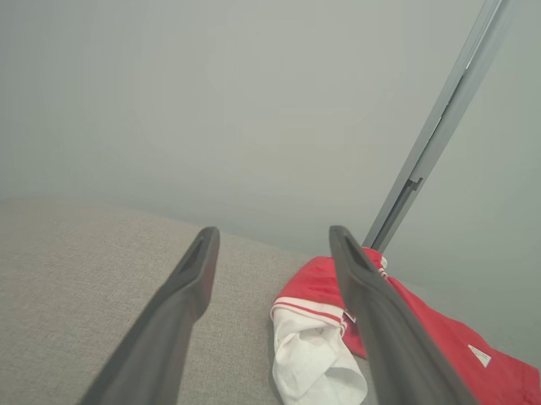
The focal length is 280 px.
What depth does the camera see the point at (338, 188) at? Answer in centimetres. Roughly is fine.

67 centimetres

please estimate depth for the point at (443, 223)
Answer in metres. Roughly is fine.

0.70 metres

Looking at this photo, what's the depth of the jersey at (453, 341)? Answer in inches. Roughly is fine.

11 inches

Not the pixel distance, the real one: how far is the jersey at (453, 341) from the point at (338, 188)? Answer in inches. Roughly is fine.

17 inches

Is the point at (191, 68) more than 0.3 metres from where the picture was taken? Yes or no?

yes

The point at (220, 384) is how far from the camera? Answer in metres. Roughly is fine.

0.20 metres

